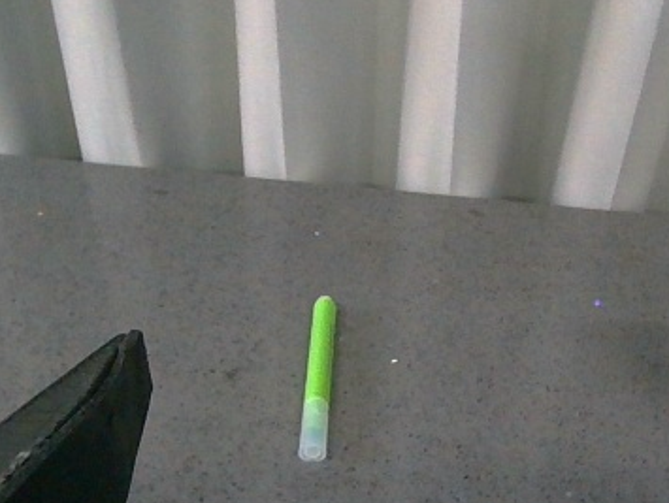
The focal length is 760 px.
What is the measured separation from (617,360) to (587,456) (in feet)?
0.31

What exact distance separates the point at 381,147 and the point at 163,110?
0.21m

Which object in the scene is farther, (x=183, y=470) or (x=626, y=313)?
(x=626, y=313)

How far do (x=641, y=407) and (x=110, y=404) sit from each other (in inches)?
17.70

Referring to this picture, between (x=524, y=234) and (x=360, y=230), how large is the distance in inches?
5.54

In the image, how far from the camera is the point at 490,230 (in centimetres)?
64.4

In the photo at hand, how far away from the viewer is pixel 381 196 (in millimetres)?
687

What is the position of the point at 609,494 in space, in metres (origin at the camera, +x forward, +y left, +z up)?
(0.419, -0.154, -0.136)

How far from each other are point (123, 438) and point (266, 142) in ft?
1.97

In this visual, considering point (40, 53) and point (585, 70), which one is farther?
point (40, 53)

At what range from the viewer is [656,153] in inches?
25.44

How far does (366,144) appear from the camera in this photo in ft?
2.35

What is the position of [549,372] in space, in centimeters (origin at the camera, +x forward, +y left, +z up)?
(49.9, -14.3, -8.0)

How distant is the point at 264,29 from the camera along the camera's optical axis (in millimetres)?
607

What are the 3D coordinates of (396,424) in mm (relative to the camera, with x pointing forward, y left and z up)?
(459, -38, -104)

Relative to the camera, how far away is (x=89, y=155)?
0.73m

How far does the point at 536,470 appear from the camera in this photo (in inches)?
17.01

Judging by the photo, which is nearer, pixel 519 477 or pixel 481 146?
pixel 519 477

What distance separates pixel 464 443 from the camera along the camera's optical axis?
17.67 inches

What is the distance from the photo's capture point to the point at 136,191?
2.262 ft

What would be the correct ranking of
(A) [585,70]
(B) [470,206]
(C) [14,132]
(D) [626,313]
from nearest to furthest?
(D) [626,313], (A) [585,70], (B) [470,206], (C) [14,132]

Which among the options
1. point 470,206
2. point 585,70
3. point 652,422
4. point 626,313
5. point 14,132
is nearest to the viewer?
point 652,422

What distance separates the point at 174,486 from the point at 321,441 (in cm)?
8.4
